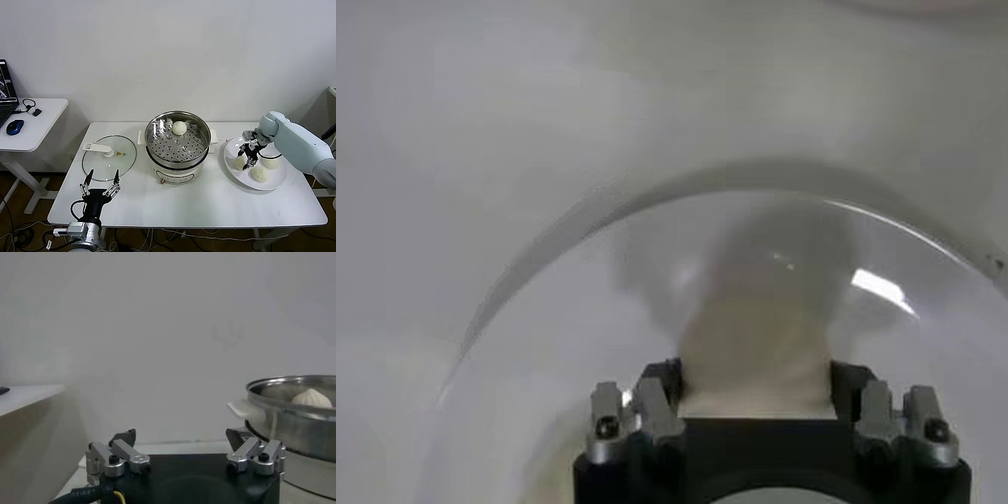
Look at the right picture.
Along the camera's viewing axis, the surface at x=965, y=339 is 9 in out.
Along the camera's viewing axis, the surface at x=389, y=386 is 10 in out.
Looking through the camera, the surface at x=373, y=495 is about 10 in away.
